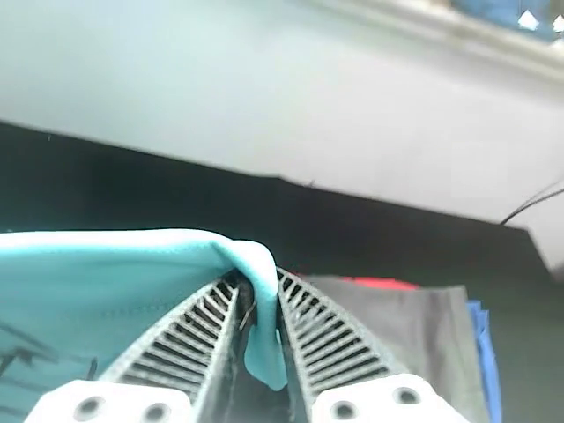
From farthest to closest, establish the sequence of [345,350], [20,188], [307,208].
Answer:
1. [307,208]
2. [20,188]
3. [345,350]

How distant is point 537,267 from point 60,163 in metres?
0.656

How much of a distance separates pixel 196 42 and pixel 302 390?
1.480 ft

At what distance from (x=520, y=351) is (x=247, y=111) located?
439mm

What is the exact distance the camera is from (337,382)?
8.2 centimetres

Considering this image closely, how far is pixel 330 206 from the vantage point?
21.63 inches

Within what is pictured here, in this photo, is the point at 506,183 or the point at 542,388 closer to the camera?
the point at 542,388

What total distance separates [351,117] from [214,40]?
0.647 ft

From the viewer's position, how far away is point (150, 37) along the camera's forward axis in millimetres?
455

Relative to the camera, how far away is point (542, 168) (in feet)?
1.966

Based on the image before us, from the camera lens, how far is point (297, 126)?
1.757ft

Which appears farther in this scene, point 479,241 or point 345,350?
point 479,241

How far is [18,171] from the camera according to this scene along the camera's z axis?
0.452m

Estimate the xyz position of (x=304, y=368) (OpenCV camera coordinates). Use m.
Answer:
(0.006, 0.035, 0.086)

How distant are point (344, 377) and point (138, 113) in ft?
1.631

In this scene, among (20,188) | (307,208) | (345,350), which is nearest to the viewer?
(345,350)

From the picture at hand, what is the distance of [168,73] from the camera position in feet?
1.585

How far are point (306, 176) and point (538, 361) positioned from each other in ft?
1.204

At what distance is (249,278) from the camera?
0.121 meters

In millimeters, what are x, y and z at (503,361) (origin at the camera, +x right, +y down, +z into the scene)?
(256, 177, 455)

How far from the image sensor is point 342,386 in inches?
3.17

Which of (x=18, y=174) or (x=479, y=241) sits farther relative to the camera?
(x=479, y=241)

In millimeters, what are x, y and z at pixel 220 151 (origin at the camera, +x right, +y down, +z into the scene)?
(-79, -75, 555)
